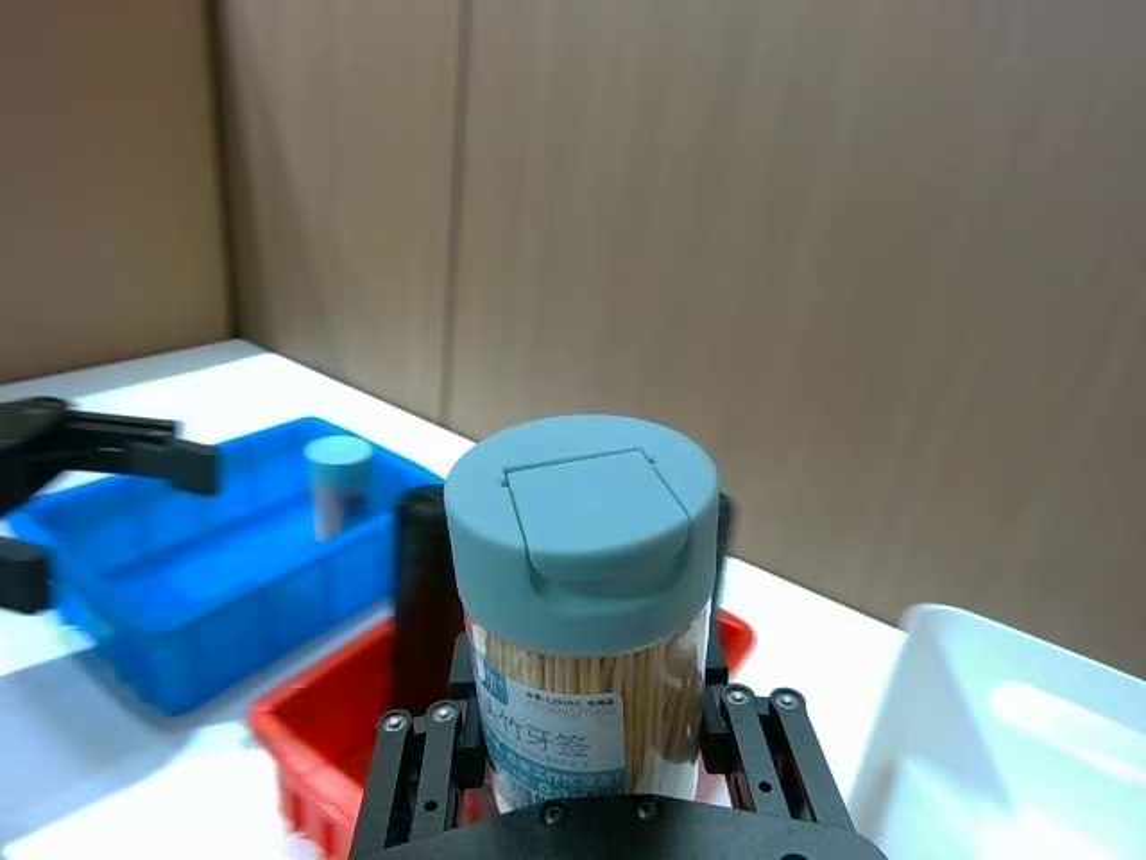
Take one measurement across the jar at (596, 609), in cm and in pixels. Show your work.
True size ≈ 4.1 cm
Endpoints: (467, 617), (710, 602)
Size in the image = √((710 - 467)² + (617 - 602)²) = 243 px
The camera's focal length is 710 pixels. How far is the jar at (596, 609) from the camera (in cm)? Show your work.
Depth = focal length × true size / size in the image = 710 × 4.1 / 243 = 12.0 cm
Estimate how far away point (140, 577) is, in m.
0.51
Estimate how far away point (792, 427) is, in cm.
57.9
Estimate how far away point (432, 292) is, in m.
0.75
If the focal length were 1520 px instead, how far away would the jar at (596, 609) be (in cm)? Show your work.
Depth = focal length × true size / size in the image = 1520 × 4.1 / 243 = 25.6 cm
